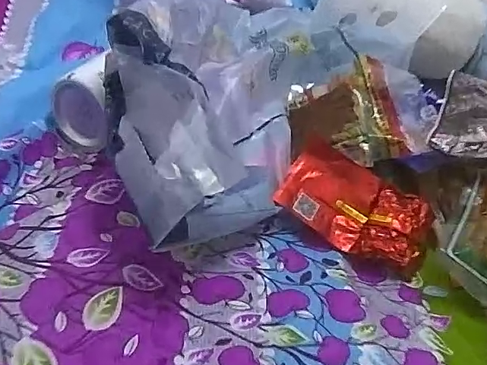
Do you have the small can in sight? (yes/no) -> Yes
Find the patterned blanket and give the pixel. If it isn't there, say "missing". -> (17, 258)
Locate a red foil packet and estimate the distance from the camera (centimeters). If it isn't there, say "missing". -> (320, 201), 36.3 cm
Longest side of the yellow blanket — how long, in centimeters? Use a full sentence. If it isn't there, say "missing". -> missing
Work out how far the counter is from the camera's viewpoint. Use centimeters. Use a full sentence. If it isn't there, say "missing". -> missing
